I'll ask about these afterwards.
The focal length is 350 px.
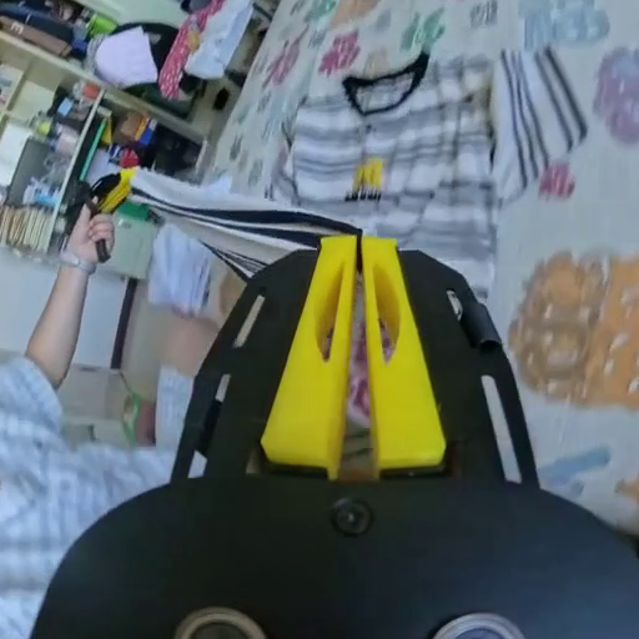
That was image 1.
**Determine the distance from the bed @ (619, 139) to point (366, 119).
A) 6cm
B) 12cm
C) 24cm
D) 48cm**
D

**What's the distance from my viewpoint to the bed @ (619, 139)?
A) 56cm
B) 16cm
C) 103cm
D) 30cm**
D

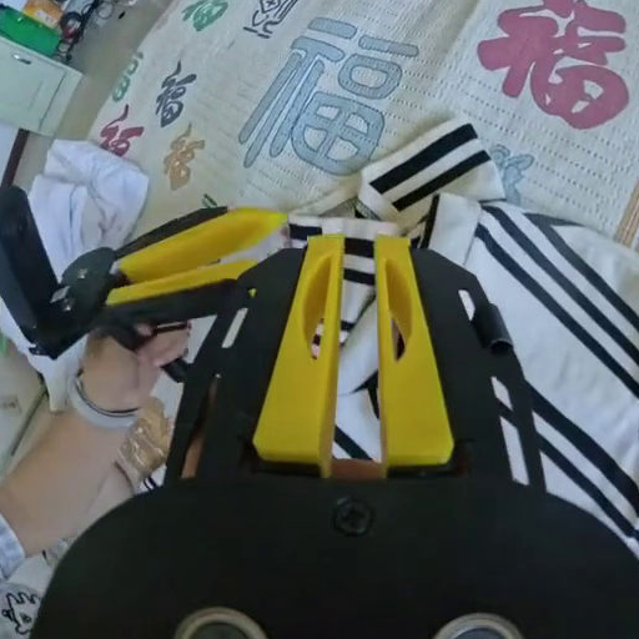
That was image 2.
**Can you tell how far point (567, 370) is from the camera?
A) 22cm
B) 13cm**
A

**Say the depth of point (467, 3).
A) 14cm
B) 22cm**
B

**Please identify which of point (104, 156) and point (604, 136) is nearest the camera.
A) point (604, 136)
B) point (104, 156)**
A

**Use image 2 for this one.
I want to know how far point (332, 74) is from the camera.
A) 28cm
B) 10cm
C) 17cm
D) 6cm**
A

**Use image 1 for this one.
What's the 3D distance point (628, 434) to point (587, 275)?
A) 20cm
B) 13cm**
A

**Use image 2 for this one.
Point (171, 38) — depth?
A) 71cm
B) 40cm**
B

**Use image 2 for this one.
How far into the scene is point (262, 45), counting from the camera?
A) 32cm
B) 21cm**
A

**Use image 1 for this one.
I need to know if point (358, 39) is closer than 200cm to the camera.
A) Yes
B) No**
A

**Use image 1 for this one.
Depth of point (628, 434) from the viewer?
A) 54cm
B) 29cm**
B

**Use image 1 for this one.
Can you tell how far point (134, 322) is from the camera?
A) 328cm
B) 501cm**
A

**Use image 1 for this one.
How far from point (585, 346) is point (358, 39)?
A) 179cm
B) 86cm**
B

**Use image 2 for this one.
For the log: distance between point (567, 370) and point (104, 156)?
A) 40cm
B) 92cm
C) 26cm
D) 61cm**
D

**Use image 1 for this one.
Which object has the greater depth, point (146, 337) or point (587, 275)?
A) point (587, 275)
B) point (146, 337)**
B

